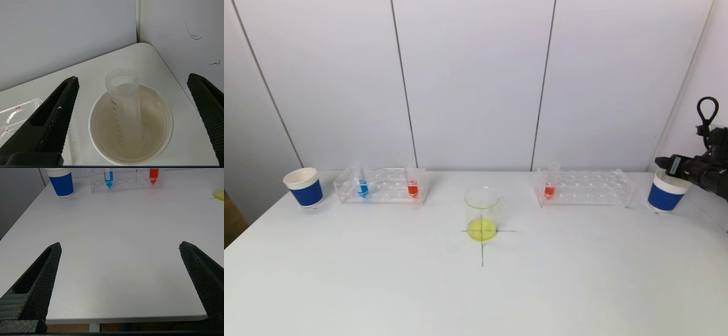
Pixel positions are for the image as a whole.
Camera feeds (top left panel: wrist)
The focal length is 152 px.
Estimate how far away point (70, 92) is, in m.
0.11
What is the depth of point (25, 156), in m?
0.06
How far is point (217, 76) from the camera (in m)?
0.16
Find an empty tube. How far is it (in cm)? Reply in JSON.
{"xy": [124, 102], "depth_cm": 14.6}
